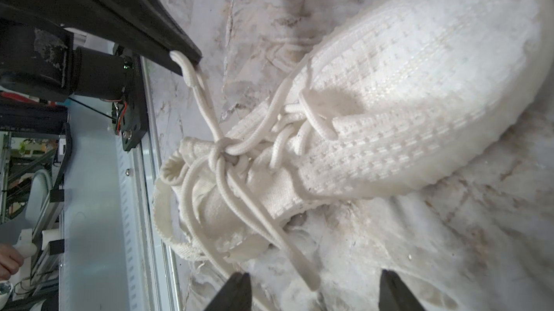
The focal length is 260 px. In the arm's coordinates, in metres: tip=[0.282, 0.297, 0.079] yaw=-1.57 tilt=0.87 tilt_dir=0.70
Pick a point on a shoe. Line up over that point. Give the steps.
Shoe: at (409, 89)
Spot straight below the gripper: (384, 250)
Offset right in the picture: about 0.030 m
Offset up in the picture: about 0.070 m
Picture right, in the arm's axes = (cos(yaw), sin(yaw)) = (cos(-1.57), sin(-1.57)) = (0.001, -1.000)
Picture up, in the arm's axes = (-sin(yaw), cos(yaw)) = (1.000, 0.001)
Move = offset right * picture right + offset up * picture up = 0.030 * (0.001, -1.000) + 0.070 * (1.000, 0.001) = (0.070, -0.030) m
Target = tip + move = (0.282, 0.297) + (0.070, -0.030) = (0.352, 0.267) m
Distance to move = sqrt(0.070^2 + (-0.030)^2) = 0.076 m
Lined up to begin with (within 0.02 m)? 0.076 >= 0.02, so no
